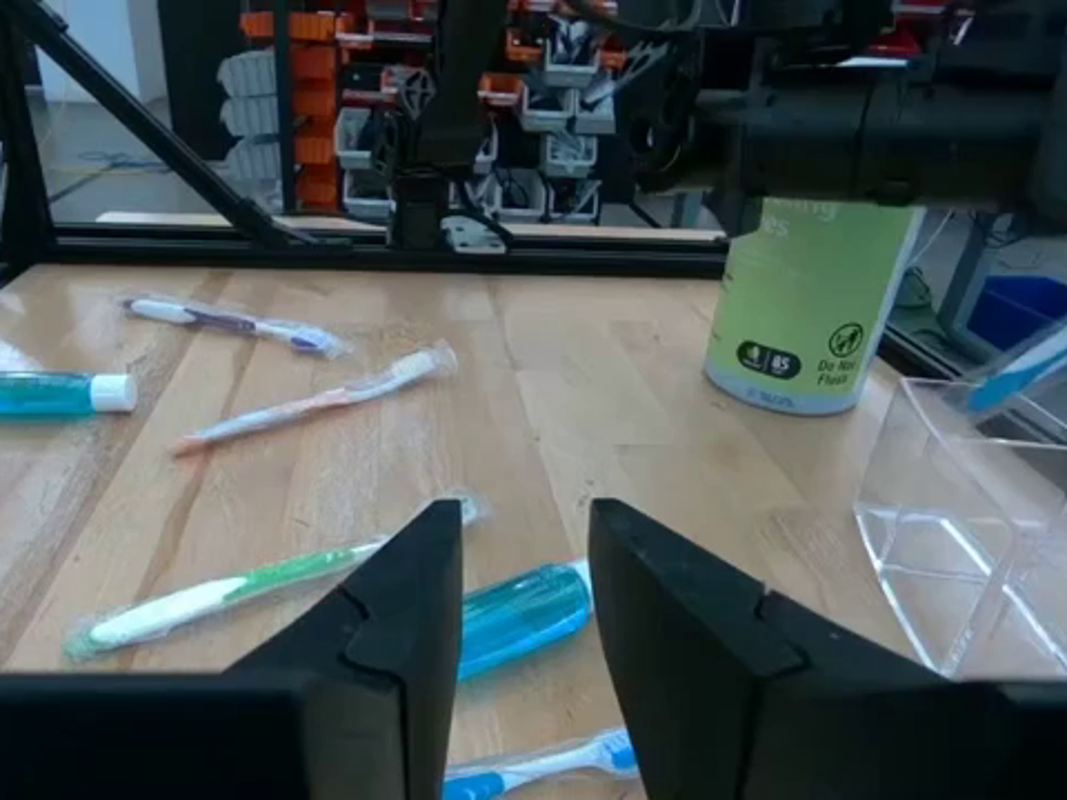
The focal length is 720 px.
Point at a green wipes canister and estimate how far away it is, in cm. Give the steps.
Position in the image: (819, 265)
Edges: (725, 276), (883, 319)
Size in pixels = √((883 − 725)² + (319 − 276)²) = 164 px
Physical size ≈ 9.9 cm
Distance from the camera = focal length × physical size ÷ size in pixels = 720 × 9.9 ÷ 164 = 43.5 cm
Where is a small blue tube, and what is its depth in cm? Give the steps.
Position in the image: (523, 612)
Edges: (506, 581), (533, 649)
Size in pixels = √((533 − 506)² + (649 − 581)²) = 73 px
Physical size ≈ 2.9 cm
Distance from the camera = focal length × physical size ÷ size in pixels = 720 × 2.9 ÷ 73 = 28.6 cm
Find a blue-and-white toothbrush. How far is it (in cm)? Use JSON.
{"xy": [536, 763], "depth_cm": 24.5}
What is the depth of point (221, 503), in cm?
36.5
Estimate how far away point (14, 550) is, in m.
0.327
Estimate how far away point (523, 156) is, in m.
2.390
